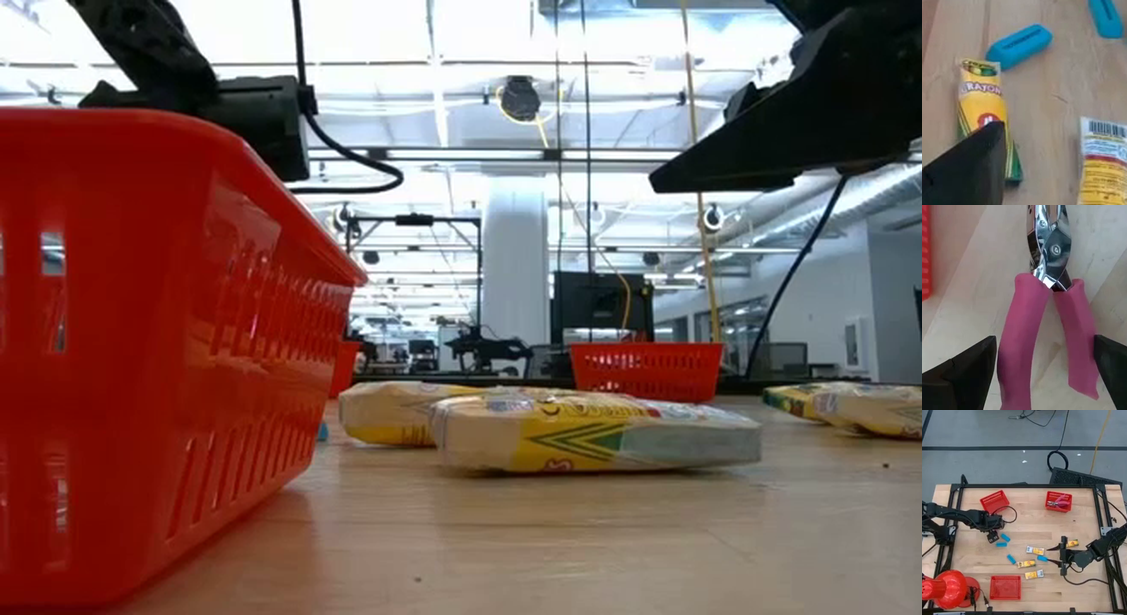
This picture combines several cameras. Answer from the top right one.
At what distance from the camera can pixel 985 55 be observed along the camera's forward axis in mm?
314

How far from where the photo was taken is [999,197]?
9.8cm

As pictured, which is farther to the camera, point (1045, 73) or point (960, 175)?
point (1045, 73)

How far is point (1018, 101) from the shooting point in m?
0.285

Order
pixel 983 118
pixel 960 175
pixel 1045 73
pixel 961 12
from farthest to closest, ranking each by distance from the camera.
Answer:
pixel 961 12 > pixel 1045 73 > pixel 983 118 > pixel 960 175

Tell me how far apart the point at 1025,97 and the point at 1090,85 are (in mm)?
54

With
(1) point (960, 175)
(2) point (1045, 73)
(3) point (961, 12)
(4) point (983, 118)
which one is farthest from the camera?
(3) point (961, 12)

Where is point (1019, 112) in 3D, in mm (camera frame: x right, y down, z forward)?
(-3, 6, 278)

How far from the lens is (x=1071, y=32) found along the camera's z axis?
0.351 meters

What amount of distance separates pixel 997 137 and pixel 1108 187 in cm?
14.6

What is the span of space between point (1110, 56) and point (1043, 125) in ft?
0.333

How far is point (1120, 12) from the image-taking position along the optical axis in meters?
0.381

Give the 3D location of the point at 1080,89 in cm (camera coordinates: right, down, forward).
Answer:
(4.3, -1.1, 30.2)

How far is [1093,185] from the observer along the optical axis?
225mm

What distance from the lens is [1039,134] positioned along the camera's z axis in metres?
0.268

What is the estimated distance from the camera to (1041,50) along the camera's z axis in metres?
0.325

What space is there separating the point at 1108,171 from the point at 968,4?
20.9cm

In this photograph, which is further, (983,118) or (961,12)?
(961,12)

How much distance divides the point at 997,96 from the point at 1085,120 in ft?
0.193

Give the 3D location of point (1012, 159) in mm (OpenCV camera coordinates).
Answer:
(-7, 33, 233)

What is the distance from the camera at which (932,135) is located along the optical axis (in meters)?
0.257

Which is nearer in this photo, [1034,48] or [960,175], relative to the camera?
[960,175]

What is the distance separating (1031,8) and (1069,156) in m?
0.165
